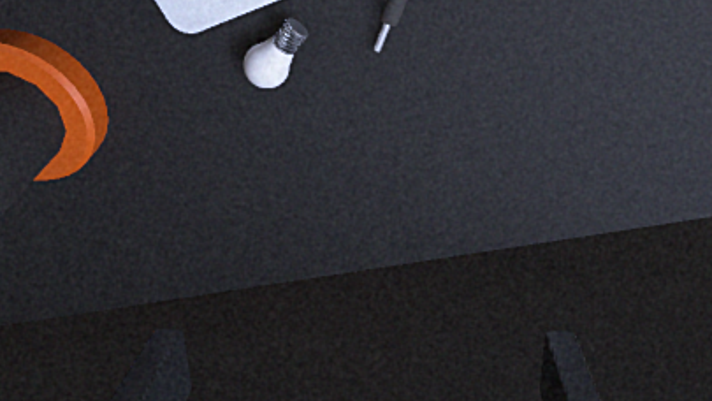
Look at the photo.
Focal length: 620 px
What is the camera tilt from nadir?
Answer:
38 degrees
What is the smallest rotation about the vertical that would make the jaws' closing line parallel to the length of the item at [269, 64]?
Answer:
49 degrees
